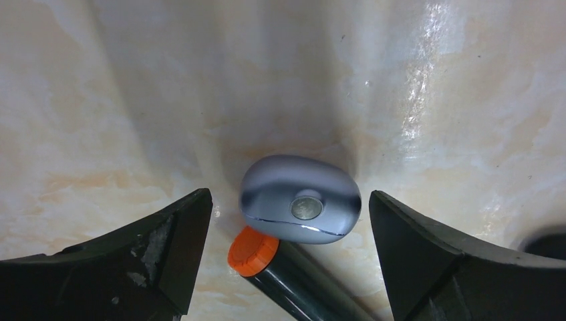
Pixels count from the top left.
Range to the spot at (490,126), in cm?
About 14 cm.
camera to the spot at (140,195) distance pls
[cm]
About 17 cm.
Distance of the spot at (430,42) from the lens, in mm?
About 120 mm.
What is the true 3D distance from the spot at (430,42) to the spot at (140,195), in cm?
About 17 cm.
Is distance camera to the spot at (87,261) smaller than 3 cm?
No.
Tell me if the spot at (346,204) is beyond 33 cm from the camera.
No.
